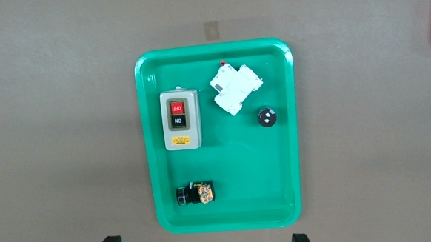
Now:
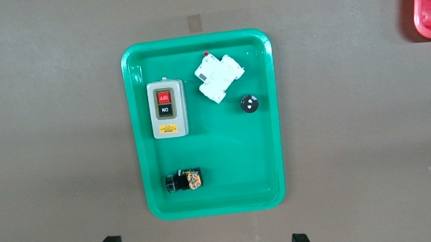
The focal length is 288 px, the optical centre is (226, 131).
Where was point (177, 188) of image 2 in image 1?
[187, 201]
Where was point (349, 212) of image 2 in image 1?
[368, 234]
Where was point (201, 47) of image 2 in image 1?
[217, 56]
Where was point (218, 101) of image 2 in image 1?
[234, 113]
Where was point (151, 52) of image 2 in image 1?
[166, 59]
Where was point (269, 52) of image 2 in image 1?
[289, 64]
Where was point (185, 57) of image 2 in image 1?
[201, 65]
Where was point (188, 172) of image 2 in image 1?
[200, 185]
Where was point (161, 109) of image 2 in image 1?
[174, 120]
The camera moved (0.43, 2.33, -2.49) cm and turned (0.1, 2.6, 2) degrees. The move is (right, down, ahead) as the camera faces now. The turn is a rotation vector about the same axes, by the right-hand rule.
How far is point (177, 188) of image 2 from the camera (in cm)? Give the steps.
Match in image 1: (187, 201)
Lens distortion: small
With the camera's turn undone = (187, 201) rotated by (-0.1, -2.6, -2) degrees = (176, 204)
Parallax in y = 204 - 188 = 16 px
Pixels from centre = 204 - 131 = 73 px
Depth = (focal length * move down - pixels from centre * move ahead) / parallax = (288 * 2.33 - 73 * (-2.49)) / 16 = (671.04 - (-181.77)) / 16 = 852.81 / 16 = 53.3 cm
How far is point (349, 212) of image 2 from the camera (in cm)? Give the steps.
Match in image 1: (368, 234)
Lens distortion: small
With the camera's turn undone = (368, 234) rotated by (-0.1, -2.6, -2) degrees = (356, 228)
Parallax in y = 228 - 212 = 16 px
Pixels from centre = 228 - 131 = 97 px
Depth = (focal length * move down - pixels from centre * move ahead) / parallax = (288 * 2.33 - 97 * (-2.49)) / 16 = (671.04 - (-241.53)) / 16 = 912.57 / 16 = 57.0 cm
